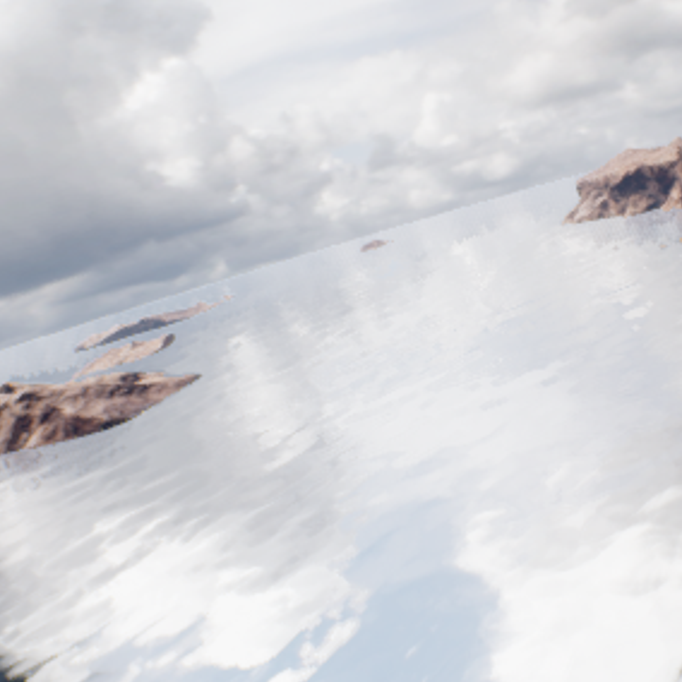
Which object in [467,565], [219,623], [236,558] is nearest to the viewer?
[467,565]

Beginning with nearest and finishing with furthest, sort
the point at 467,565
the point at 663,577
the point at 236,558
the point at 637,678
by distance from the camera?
the point at 637,678 < the point at 663,577 < the point at 467,565 < the point at 236,558

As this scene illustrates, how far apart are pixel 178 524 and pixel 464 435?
96.0 feet

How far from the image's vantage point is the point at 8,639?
227ft

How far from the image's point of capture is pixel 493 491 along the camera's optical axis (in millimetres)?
61171

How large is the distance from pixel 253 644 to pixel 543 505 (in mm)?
21610

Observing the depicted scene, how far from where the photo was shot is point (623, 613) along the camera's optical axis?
4005cm

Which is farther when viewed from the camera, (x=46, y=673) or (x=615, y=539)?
(x=46, y=673)

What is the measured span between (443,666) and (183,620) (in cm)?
2437

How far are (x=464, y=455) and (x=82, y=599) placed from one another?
1345 inches

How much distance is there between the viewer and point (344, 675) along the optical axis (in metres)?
45.4

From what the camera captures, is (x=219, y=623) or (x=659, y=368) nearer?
(x=219, y=623)

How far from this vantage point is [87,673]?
5822 centimetres

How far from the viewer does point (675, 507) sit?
157 ft

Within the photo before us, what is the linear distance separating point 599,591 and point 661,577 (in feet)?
12.0

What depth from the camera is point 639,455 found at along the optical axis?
188ft

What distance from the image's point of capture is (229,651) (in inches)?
2098

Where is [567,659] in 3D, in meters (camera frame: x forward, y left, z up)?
(38.53, -11.87, -16.23)

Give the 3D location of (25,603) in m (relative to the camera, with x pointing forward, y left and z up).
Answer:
(75.90, 26.03, -22.62)

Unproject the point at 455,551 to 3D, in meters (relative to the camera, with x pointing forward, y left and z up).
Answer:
(54.18, -8.50, -14.64)

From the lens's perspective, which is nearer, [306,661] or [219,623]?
[306,661]

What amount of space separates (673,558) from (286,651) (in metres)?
24.4

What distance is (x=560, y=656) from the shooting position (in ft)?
128
